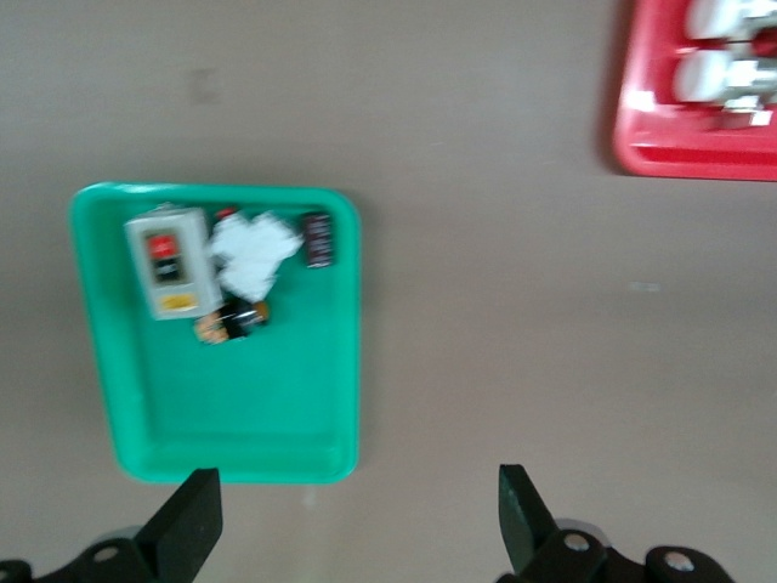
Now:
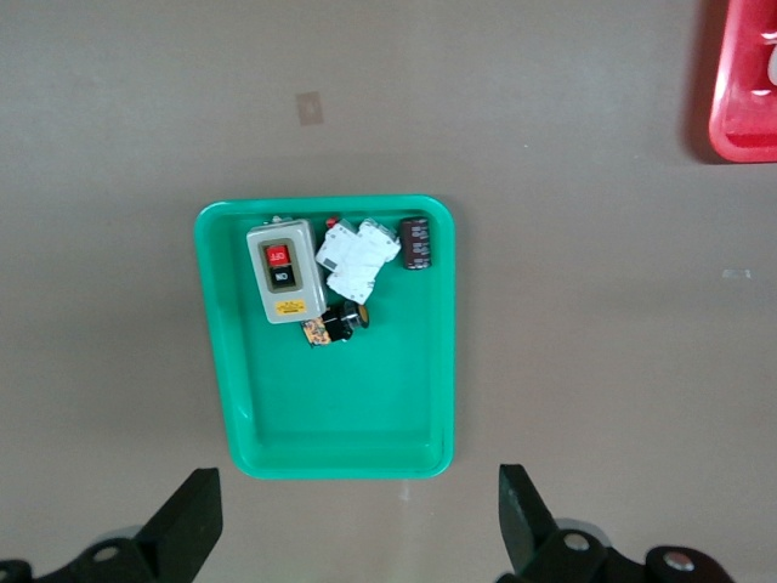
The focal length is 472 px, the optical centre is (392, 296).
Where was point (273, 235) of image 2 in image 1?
[158, 223]
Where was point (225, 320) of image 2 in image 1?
[108, 312]
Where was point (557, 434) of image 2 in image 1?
[465, 440]
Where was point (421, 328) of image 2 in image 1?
[326, 329]
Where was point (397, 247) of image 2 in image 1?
[299, 242]
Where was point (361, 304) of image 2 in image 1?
[257, 301]
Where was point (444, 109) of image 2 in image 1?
[352, 98]
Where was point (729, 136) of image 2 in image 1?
[636, 149]
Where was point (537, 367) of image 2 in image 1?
[445, 372]
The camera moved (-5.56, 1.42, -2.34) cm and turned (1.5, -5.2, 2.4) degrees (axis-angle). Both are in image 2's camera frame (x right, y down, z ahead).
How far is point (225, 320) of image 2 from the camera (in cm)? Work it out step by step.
Match in image 1: (108, 312)
Lens distortion: small
Corrected for the turn = (108, 312) rotated by (-1.5, 5.2, -2.4) degrees = (164, 334)
Disparity in x = 164 - 225 = -61 px
Pixels from centre = 164 - 392 = -228 px
Depth = (focal length * move right - pixels from centre * move ahead) / disparity = (472 * (-5.56) - (-228) * (-2.34)) / (-61) = (-2624.32 - 533.52) / (-61) = -3157.84 / (-61) = 51.8 cm
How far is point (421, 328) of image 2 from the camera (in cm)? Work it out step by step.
Match in image 1: (326, 329)
Lens distortion: small
Corrected for the turn = (326, 329) rotated by (-1.5, 5.2, -2.4) degrees = (371, 343)
Disparity in x = 371 - 421 = -50 px
Pixels from centre = 371 - 392 = -21 px
Depth = (focal length * move right - pixels from centre * move ahead) / disparity = (472 * (-5.56) - (-21) * (-2.34)) / (-50) = (-2624.32 - 49.14) / (-50) = -2673.46 / (-50) = 53.5 cm
